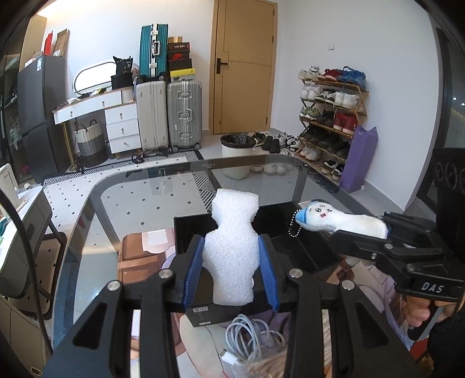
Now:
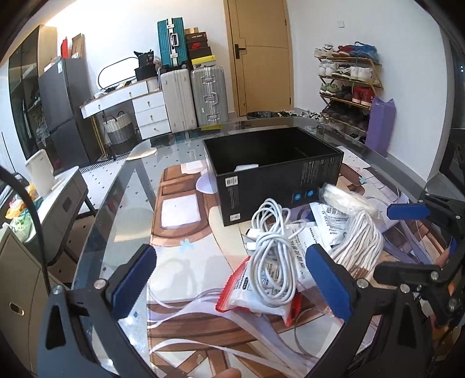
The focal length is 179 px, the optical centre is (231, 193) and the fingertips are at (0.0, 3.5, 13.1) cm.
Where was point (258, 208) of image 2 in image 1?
[231, 320]
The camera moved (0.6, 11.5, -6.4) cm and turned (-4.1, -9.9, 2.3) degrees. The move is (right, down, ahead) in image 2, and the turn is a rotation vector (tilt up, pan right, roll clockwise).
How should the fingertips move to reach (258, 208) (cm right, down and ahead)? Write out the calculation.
In image 1: (231, 320)
Lens distortion: too large to triangulate
Depth ≈ 21.7 cm
Right of the camera = (x − centre x) × depth ÷ focal length = (258 − 231) × 21.7 ÷ 179 = 3.3 cm
Down from the camera = (y − centre y) × depth ÷ focal length = (208 − 193) × 21.7 ÷ 179 = 1.8 cm
Offset = (right, down, depth) − fingertips = (3.3, 1.8, 21.7) − (0.0, 3.5, 13.1) = (3.3, -1.7, 8.6) cm
Between the fingers? no
